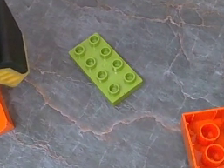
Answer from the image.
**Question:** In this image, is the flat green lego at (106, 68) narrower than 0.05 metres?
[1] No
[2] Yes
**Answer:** 2

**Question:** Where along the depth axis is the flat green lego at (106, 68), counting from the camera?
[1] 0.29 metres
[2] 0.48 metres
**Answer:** 1

